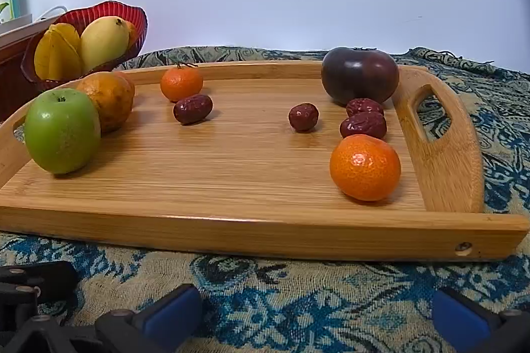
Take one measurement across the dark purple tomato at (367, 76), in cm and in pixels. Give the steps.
Physical span ≈ 6.4 cm
Edge pixels: (321, 76), (399, 76)
Span in the image = 399 − 321 = 78 px
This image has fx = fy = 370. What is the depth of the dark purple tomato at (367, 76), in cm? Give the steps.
Depth = focal length × physical span / span in the image = 370 × 6.4 / 78 = 30.4 cm
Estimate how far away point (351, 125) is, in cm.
24.3
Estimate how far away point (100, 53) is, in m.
0.43
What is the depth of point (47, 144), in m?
0.20
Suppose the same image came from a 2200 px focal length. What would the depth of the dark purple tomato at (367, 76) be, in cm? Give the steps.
Depth = focal length × physical span / span in the image = 2200 × 6.4 / 78 = 180.5 cm
